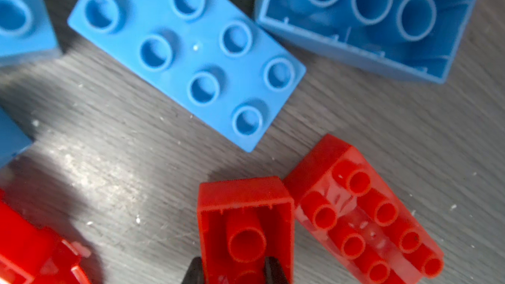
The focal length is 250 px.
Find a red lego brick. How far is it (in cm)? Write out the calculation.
Position in the image: (352, 211)
Opposite edges: (303, 159), (419, 280)
Apparent size = sqrt((419 - 303)^2 + (280 - 159)^2) = 168 px
Actual size: about 6.3 cm
Distance from the camera = focal length * actual size / apparent size = 250 * 6.3 / 168 = 9.4 cm
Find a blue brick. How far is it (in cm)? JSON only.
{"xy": [149, 12], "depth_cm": 7.0}
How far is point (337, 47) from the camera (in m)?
0.073
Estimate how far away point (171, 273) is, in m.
0.108
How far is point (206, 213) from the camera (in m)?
0.089
